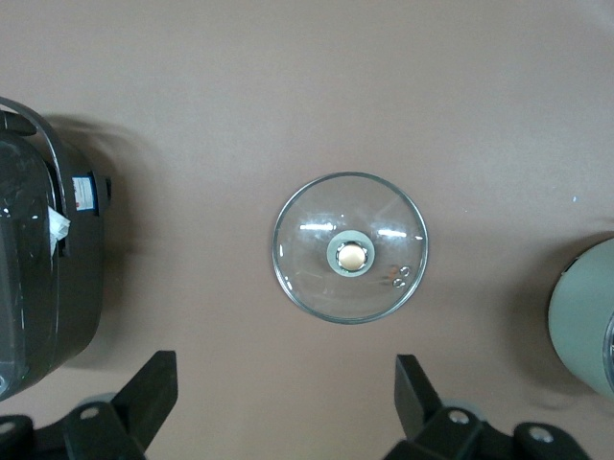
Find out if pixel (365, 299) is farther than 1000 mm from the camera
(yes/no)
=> no
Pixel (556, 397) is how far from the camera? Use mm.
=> Approximately 600 mm.
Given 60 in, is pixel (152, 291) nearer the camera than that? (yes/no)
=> yes
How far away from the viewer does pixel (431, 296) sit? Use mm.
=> Approximately 589 mm.
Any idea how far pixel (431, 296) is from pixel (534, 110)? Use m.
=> They're about 0.318 m apart.
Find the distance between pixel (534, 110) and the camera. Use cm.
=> It's roughly 54.4 cm from the lens.
